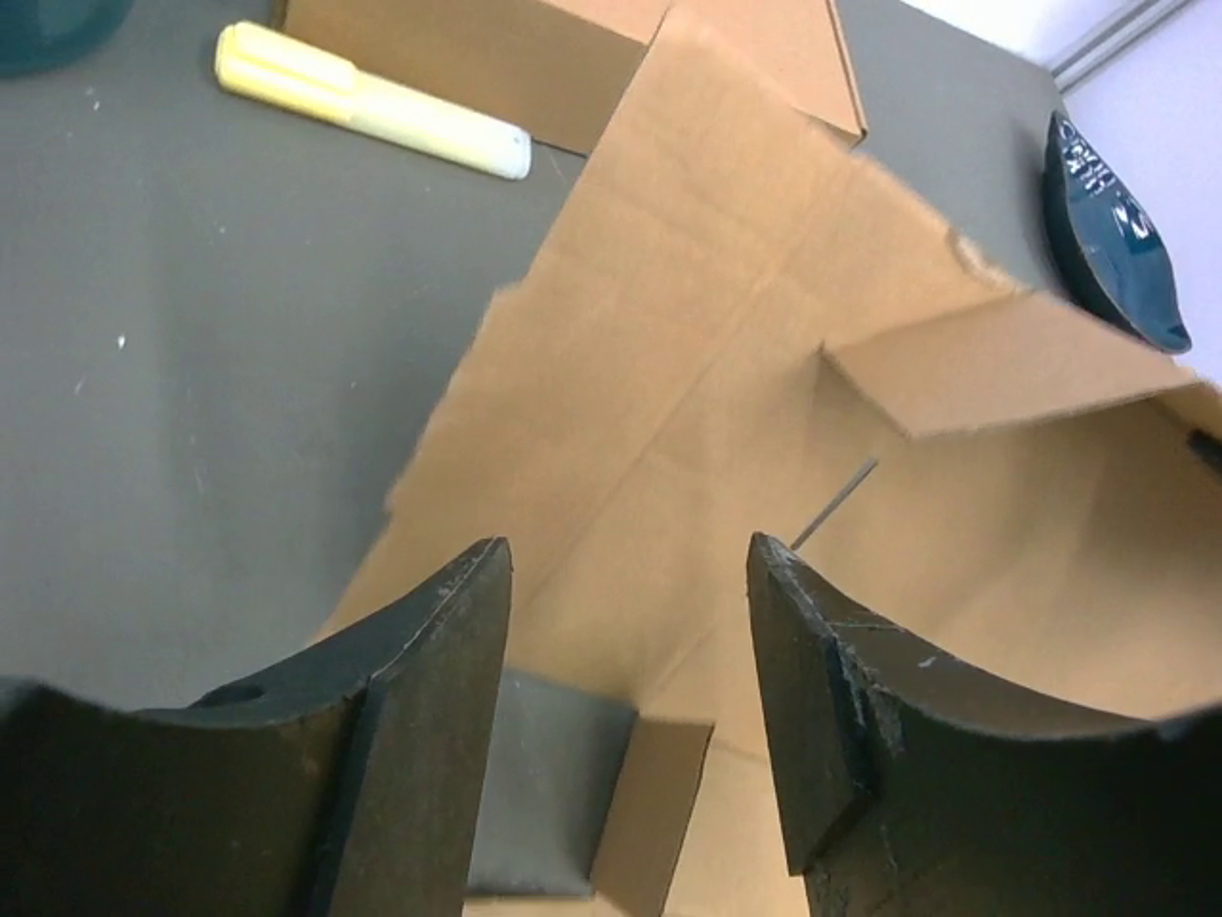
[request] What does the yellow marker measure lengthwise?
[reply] 11.7 cm.
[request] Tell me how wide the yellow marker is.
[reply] 2.1 cm.
